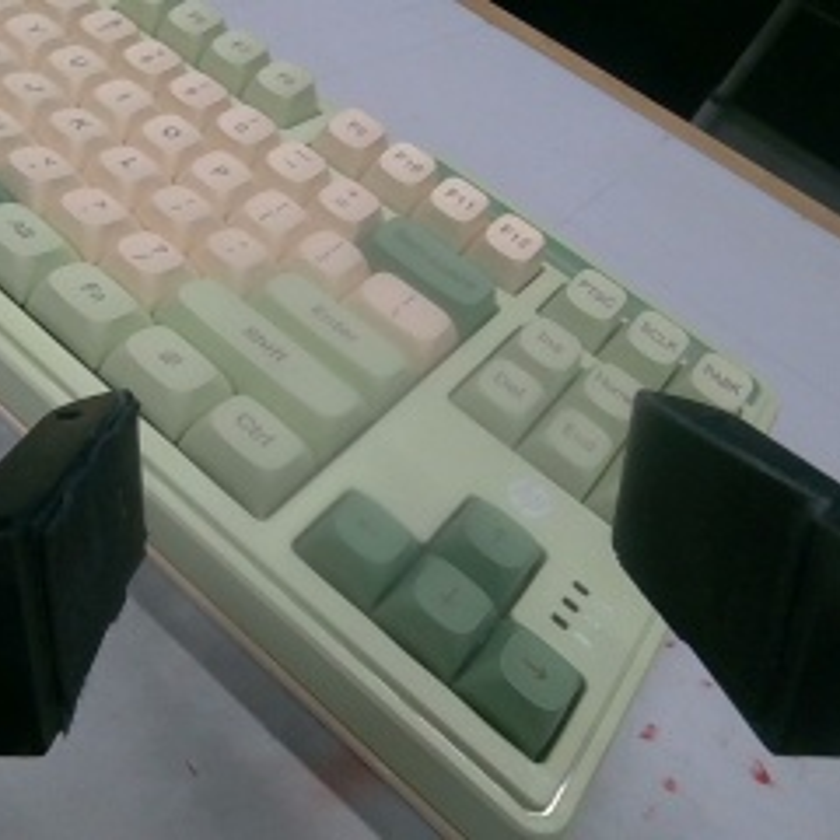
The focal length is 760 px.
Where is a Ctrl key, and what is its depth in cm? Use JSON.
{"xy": [243, 446], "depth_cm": 14.6}
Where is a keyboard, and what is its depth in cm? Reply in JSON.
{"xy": [138, 222], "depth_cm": 18.6}
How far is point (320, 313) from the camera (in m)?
0.17
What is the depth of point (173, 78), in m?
0.22
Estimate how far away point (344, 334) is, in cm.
17.3
